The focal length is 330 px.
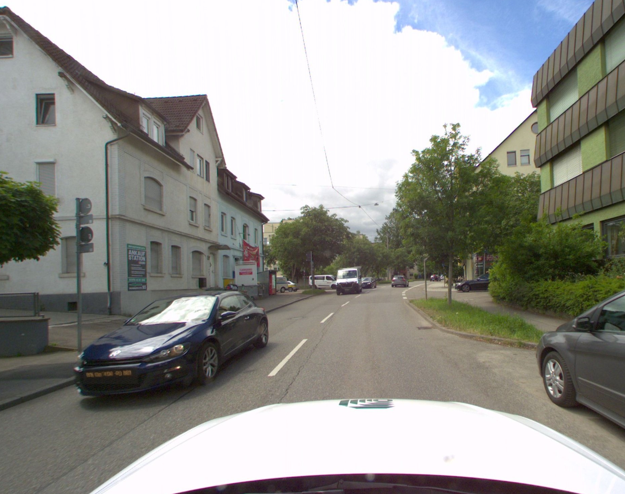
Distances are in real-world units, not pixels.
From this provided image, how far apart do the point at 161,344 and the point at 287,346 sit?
2.81 m

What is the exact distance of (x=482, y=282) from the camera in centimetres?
2398

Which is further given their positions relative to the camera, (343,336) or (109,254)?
(109,254)

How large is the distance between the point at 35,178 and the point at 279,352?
19.6 feet

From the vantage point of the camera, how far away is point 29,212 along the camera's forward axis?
7.40m

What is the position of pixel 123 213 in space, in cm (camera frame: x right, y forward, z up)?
(-769, 1522, 132)

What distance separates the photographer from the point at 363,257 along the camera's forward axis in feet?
175

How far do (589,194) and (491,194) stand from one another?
3.75 meters

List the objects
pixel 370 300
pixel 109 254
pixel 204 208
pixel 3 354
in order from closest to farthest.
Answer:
pixel 3 354, pixel 109 254, pixel 370 300, pixel 204 208

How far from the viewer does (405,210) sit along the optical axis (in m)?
13.1

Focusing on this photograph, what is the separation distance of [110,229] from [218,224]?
941 centimetres

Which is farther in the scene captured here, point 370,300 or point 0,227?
point 370,300

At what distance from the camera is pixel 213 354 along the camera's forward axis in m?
5.52

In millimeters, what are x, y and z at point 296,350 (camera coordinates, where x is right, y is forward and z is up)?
(-291, 6588, -2073)

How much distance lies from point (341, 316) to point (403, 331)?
4.08 metres

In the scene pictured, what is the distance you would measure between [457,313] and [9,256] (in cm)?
1071

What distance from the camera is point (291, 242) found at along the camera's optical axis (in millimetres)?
32712

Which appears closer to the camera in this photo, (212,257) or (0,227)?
(0,227)

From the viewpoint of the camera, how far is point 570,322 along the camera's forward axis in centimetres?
291

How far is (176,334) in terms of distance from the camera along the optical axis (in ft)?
16.0

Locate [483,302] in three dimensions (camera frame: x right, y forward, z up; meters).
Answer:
(8.17, 14.44, -2.59)

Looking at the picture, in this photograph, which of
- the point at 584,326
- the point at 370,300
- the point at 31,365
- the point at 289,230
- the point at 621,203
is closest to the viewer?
the point at 584,326

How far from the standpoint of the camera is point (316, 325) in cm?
1041
